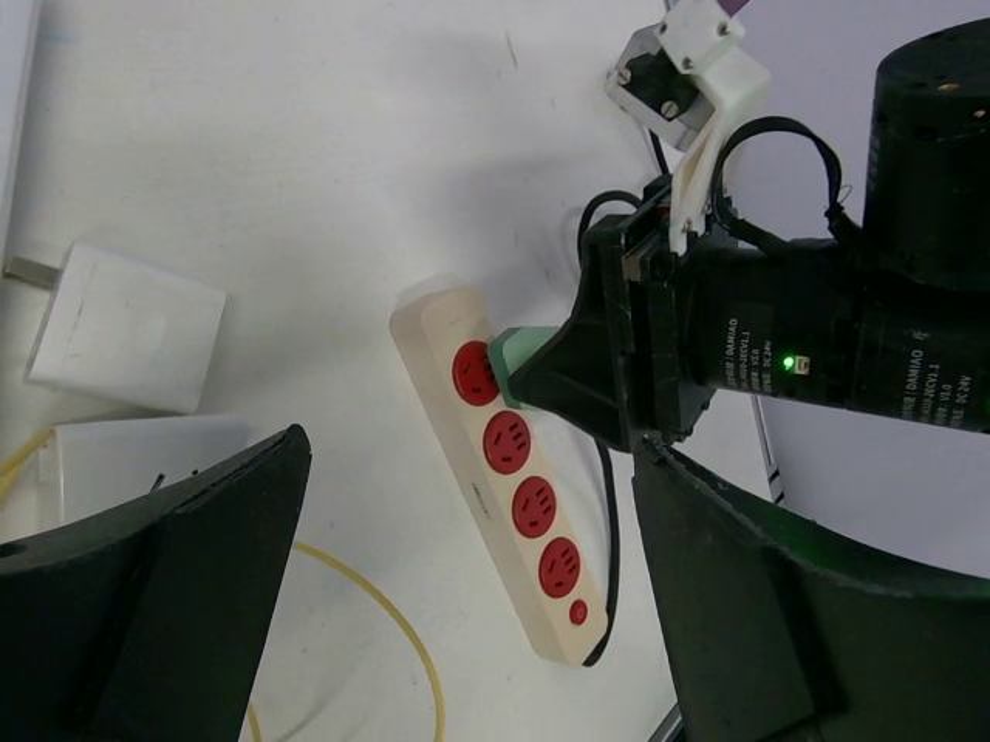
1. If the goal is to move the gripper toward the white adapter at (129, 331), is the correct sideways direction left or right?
left
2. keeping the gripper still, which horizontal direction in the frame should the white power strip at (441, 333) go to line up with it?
right
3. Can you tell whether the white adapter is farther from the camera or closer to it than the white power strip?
closer
